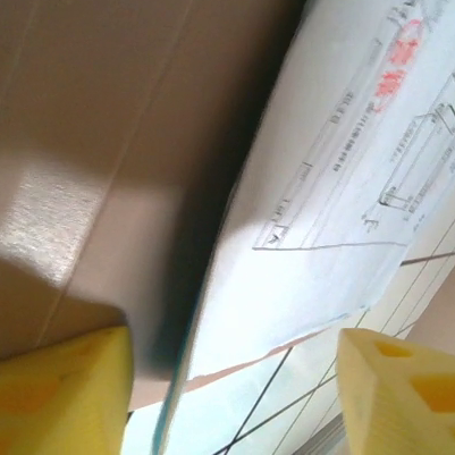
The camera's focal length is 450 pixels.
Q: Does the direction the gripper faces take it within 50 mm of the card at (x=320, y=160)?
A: yes
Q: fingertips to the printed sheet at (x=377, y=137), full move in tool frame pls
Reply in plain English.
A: It's 44 mm to the right, 25 mm up and 59 mm forward in the gripper's frame.
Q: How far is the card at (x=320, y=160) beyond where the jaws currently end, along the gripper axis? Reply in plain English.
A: About 36 mm, forward only.
